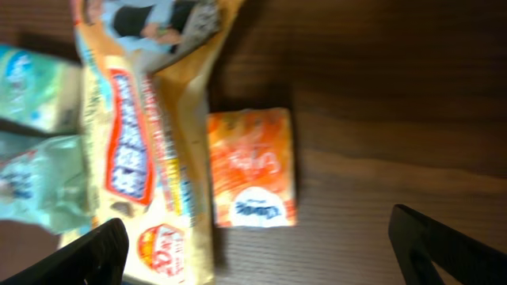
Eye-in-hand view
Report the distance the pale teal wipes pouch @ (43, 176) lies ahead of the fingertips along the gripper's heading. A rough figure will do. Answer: 7 centimeters
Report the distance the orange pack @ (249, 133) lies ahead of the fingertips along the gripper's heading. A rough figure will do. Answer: 7 centimeters
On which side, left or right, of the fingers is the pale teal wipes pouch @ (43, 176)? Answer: left
